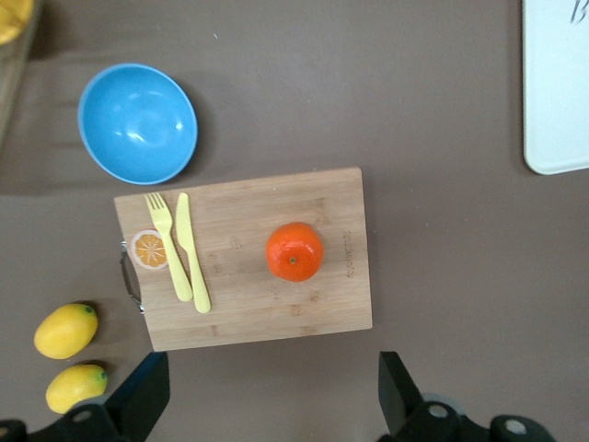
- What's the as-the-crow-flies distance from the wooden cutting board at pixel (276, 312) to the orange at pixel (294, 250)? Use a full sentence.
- From the wooden cutting board at pixel (276, 312) to the orange at pixel (294, 250) it is 13.1 centimeters.
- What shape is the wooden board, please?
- Rectangular.
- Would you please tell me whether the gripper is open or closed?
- It is open.
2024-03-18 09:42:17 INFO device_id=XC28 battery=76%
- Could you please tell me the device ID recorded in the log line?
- The device ID is XC28.
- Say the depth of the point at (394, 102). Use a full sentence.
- The point at (394, 102) lies at roughly 45.3 centimeters from the camera.
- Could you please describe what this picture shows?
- A robot gripper is above a grey surface with a wooden board holding a yellow fork, a yellow knife, a citrus slice and a round orange-red fruit, with a blue bowl, two lemons and part of a white tray around it.
